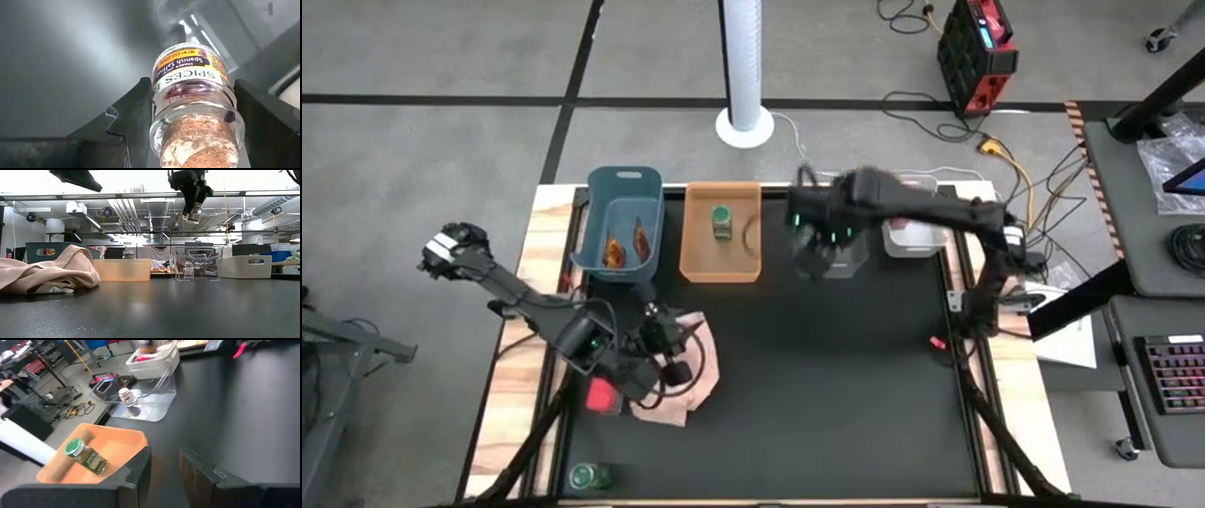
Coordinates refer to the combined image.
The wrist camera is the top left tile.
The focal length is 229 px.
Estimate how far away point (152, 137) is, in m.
0.087
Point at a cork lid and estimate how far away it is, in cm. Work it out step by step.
Location: (200, 146)
Edge pixels: (162, 146), (238, 146)
Span in the image = 238 − 162 = 76 px
Physical span ≈ 2.7 cm
Depth = focal length × physical span / span in the image = 229 × 2.7 / 76 = 8.1 cm
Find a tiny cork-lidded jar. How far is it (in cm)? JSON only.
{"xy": [188, 103], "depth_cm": 8.6}
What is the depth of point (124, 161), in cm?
6.1
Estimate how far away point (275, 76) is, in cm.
34.9
